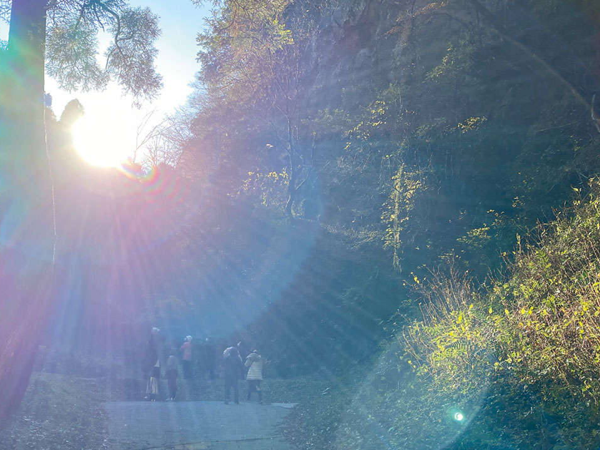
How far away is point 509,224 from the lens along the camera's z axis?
40.5 ft

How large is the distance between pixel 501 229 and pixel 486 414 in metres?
7.35

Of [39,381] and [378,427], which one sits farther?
[39,381]

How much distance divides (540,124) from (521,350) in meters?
9.84

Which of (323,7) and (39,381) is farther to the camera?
(323,7)

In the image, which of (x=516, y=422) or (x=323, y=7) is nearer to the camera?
(x=516, y=422)

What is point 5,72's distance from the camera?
8.16m

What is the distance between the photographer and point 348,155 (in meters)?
22.3

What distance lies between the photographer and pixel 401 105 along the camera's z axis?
1768 centimetres

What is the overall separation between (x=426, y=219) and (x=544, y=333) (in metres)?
9.24

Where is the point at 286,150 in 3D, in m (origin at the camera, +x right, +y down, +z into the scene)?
(-0.72, -3.99, 25.91)

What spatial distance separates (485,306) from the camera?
887 centimetres

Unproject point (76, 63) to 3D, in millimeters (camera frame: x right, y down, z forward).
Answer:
(-5876, -4233, 12476)

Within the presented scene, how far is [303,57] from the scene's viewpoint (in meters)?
24.1

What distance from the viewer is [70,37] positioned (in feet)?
38.0

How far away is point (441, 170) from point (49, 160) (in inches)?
452

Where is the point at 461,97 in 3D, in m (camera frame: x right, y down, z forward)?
(5.41, -4.29, 16.46)

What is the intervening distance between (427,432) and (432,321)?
3524 millimetres

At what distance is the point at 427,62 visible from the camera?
19533 millimetres

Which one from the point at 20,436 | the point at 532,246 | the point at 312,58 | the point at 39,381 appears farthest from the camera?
the point at 312,58

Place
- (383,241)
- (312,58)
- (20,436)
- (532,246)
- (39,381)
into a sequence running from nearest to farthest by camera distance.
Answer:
(20,436)
(532,246)
(39,381)
(383,241)
(312,58)

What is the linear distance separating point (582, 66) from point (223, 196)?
17.9m

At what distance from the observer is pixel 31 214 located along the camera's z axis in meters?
8.50
